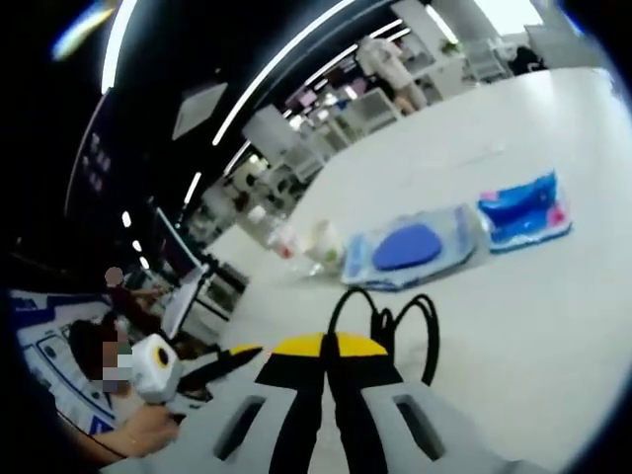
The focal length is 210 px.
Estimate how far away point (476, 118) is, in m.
0.402
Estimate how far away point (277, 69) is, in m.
3.623
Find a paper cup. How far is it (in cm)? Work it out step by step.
Position in the image: (323, 242)
Opposite edges: (316, 262), (337, 231)
Apparent size = sqrt((337 - 316)^2 + (262 - 231)^2) = 37 px
Actual size: about 6.3 cm
Depth = focal length * actual size / apparent size = 210 * 6.3 / 37 = 35.8 cm
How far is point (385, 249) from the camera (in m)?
0.319
